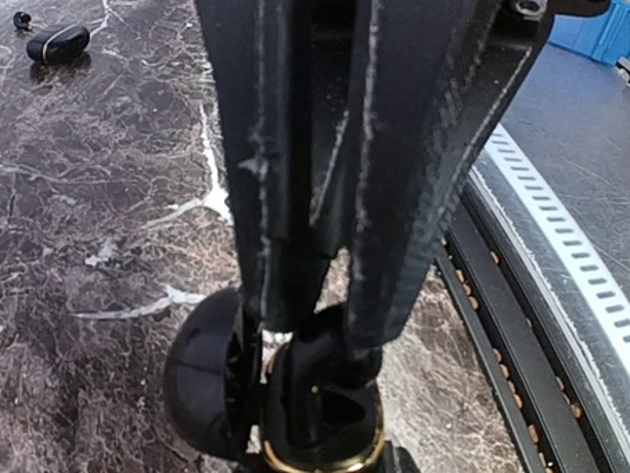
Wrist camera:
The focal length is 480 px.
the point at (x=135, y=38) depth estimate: 38 cm
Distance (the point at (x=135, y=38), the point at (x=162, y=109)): 13 cm
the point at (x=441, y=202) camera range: 6 cm
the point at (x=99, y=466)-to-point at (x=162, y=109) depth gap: 16 cm
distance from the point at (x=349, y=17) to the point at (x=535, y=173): 31 cm
